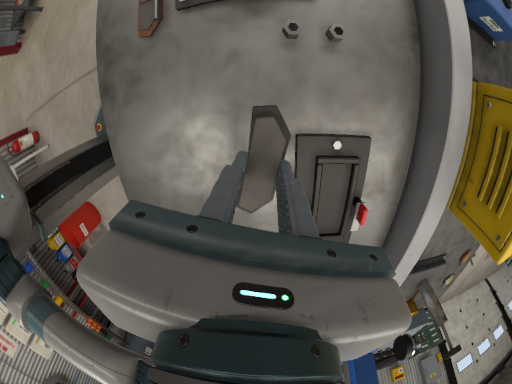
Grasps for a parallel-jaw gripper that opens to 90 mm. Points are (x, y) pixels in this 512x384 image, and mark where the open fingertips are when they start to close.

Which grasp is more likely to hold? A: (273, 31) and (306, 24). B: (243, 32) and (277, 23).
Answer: A

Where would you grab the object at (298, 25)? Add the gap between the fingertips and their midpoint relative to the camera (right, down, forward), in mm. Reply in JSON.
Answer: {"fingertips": [[275, 25], [307, 37]], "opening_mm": 45, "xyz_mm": [47, -213, 190]}

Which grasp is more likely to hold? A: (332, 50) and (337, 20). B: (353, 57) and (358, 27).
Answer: A

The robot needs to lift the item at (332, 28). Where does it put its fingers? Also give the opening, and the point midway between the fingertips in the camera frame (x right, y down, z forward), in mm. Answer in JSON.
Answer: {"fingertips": [[322, 22], [346, 46]], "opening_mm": 47, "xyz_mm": [107, -214, 185]}

